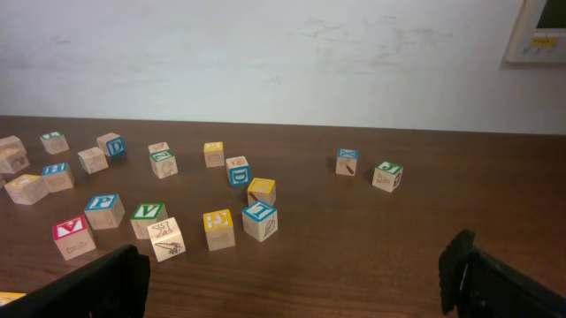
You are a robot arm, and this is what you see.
> What's the wooden cube located at [218, 225]'s width in cm? Roughly is fine.
about 3 centimeters
> Please work out how wide the blue-lettered cube located at [260, 213] is. I need it in cm. Roughly is fine.
about 4 centimeters
> Measure how far the blue-lettered cube located at [260, 213] and the wooden cube located at [218, 225] are from each other. I need it in cm. Roughly is fine.
about 5 centimeters
> Give the depth of the blue-lettered cube located at [260, 213] relative to the camera. I need it in cm. Roughly is fine.
about 33 centimeters
